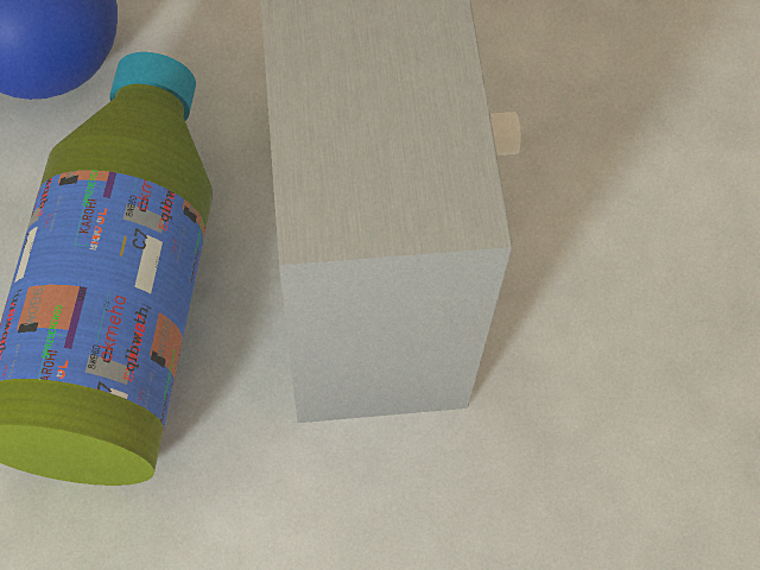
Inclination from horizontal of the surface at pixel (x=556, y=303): 0 degrees
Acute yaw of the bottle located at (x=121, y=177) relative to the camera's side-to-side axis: 83 degrees
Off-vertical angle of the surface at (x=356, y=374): 0 degrees
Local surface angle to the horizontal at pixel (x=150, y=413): 69 degrees
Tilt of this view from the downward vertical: 26 degrees
